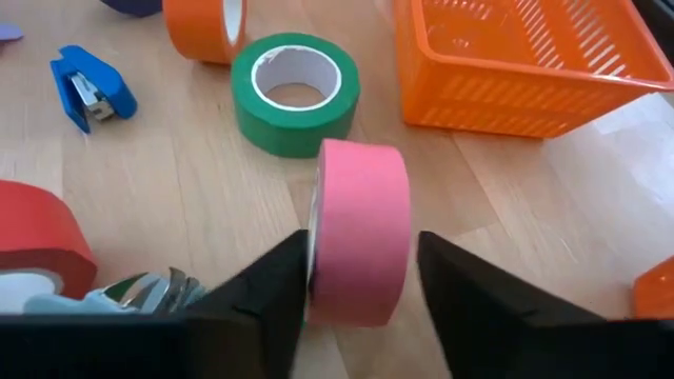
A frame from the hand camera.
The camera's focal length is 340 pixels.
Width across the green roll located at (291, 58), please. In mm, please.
57

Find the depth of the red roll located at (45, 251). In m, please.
0.096

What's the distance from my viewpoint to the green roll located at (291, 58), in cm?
17.4

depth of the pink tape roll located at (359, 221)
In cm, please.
9.0

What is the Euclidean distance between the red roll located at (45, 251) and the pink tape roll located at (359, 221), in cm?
8.9

